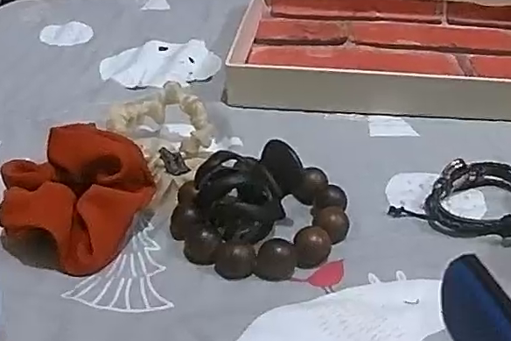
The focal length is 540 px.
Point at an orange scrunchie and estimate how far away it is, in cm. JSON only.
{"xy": [76, 197], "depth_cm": 26.7}
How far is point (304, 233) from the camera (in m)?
0.25
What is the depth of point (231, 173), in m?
0.27
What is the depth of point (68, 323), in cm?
22.4
